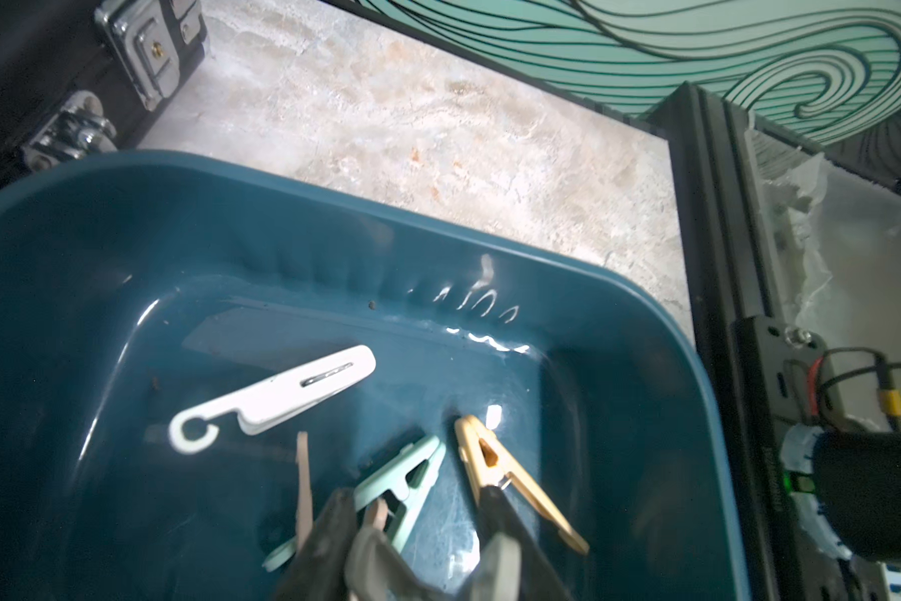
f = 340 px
Tallying items from right to left across the image, does the white clothespin located at (265, 403) get tallied before the tan clothespin located at (492, 464)? Answer in JSON.
=> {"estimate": "no"}
If you edit the photo so the tan clothespin located at (492, 464) and the white clothespin located at (265, 403) trade places, would the white clothespin located at (265, 403) then be on the left or right of the tan clothespin located at (492, 464)? Answer in JSON.
=> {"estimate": "right"}
In photo terms, if a rope tied to the black case located at (21, 51) is pulled rightwards, does the black case located at (21, 51) move toward the centre or away from the centre? Answer in JSON.
=> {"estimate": "toward the centre"}
In a top-bottom mirrored copy of this photo, which side shows the black case located at (21, 51), left or right? Answer in JSON.
=> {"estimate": "left"}
